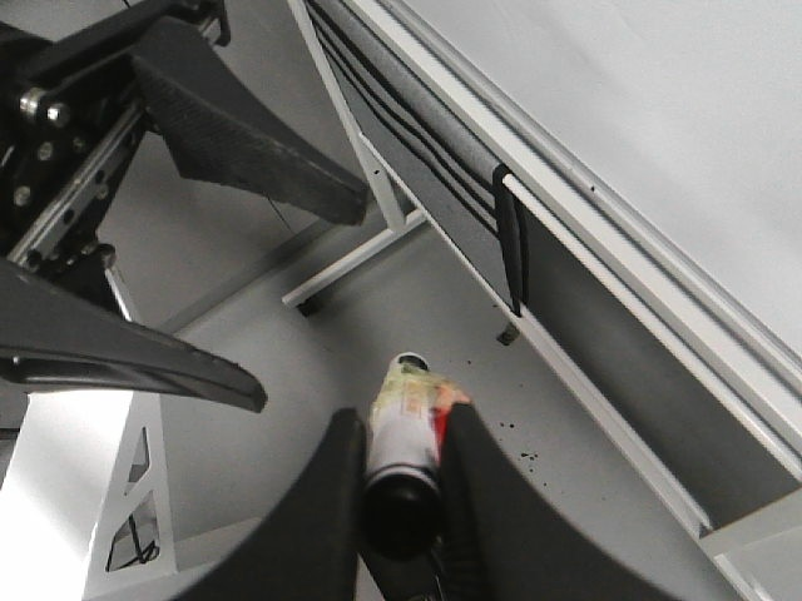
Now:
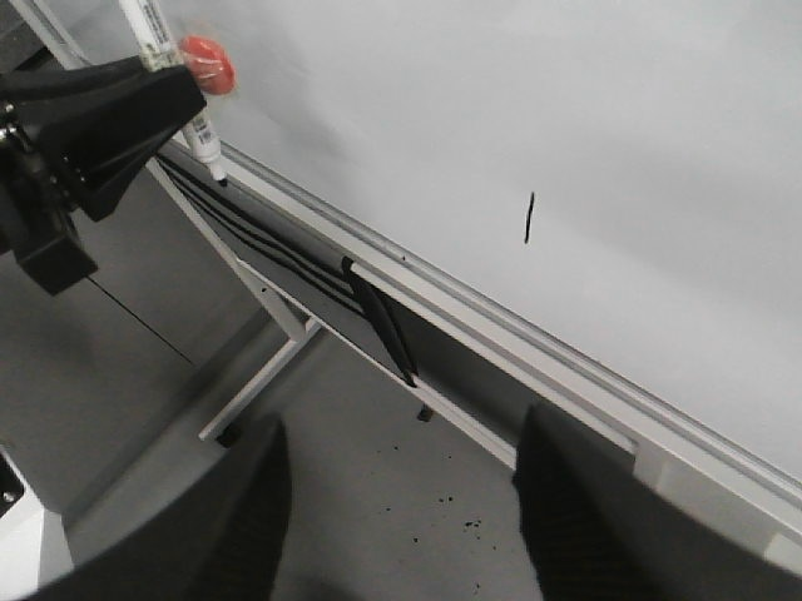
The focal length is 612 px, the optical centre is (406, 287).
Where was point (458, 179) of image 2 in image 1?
[752, 112]
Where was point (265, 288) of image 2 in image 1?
[378, 170]
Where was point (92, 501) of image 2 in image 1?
[173, 332]
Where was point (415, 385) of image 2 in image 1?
[520, 314]
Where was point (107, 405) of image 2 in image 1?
[203, 247]
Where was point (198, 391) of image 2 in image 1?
[289, 255]
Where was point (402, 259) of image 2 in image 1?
[589, 188]
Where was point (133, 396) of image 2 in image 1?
[229, 245]
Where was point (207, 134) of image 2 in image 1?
out of view
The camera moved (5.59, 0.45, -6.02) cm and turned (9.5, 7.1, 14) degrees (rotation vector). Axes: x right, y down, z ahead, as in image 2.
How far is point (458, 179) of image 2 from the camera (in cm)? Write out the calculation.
Match in image 1: (752, 112)
Lens distortion: small
Corrected for the turn = (752, 112) rotated by (-9.5, -7.1, -14) degrees = (612, 162)
Disparity in x = 612 − 458 = 154 px
Pixels from centre = 612 − 406 = 206 px
Depth = (focal length × move right − pixels from centre × move ahead) ÷ disparity = (612 × 5.59 − 206 × (-6.02)) ÷ 154 = (3421.08 − (-1240.12)) ÷ 154 = 4661.2 ÷ 154 = 30.3 cm
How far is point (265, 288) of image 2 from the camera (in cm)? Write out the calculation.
Match in image 1: (378, 170)
Lens distortion: small
Corrected for the turn = (378, 170) rotated by (-9.5, -7.1, -14) degrees = (288, 290)
Disparity in x = 288 − 265 = 23 px
Pixels from centre = 288 − 406 = -118 px
Depth = (focal length × move right − pixels from centre × move ahead) ÷ disparity = (612 × 5.59 − (-118) × (-6.02)) ÷ 23 = (3421.08 − 710.36) ÷ 23 = 2710.72 ÷ 23 = 117.9 cm
